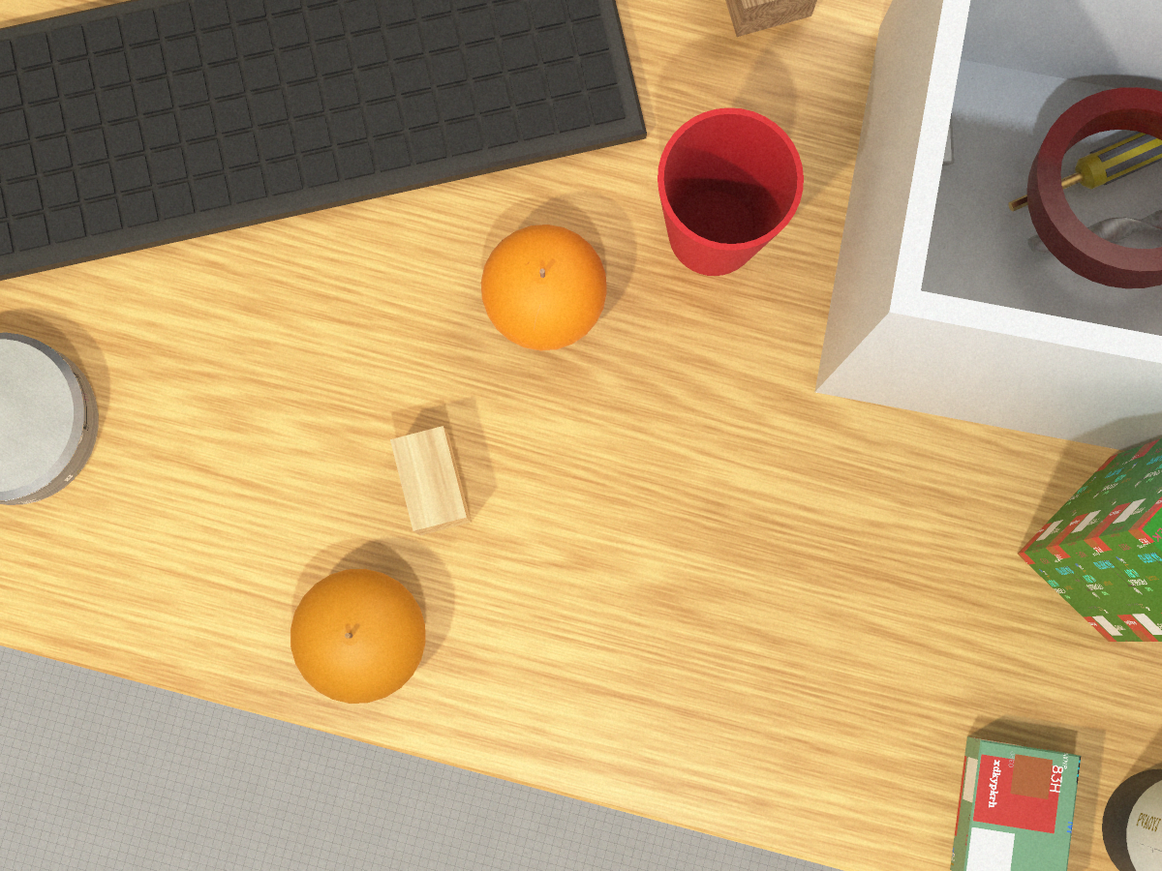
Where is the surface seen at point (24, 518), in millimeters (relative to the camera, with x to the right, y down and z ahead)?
(-286, 43, 897)

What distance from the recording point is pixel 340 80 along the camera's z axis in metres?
0.907

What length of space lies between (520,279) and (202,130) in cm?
19.2

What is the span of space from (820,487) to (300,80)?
1.125 ft

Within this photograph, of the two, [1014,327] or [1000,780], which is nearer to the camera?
[1014,327]

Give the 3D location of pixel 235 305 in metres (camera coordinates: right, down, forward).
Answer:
(-0.180, -0.068, 0.910)

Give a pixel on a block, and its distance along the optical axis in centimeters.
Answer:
[430, 481], 86.2 centimeters

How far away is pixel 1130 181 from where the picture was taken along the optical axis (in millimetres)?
915

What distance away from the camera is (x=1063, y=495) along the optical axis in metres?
0.898

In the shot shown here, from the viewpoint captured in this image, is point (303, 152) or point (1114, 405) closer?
point (1114, 405)

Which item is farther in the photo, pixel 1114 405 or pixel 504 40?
pixel 504 40

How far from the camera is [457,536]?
89.6cm

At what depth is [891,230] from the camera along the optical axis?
72.6 cm

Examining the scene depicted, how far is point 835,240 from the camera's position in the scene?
91.4cm

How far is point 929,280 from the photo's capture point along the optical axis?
90.9 cm

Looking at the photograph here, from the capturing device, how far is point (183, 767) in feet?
5.890

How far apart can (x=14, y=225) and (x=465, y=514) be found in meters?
0.280

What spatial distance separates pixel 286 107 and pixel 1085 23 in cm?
40.4
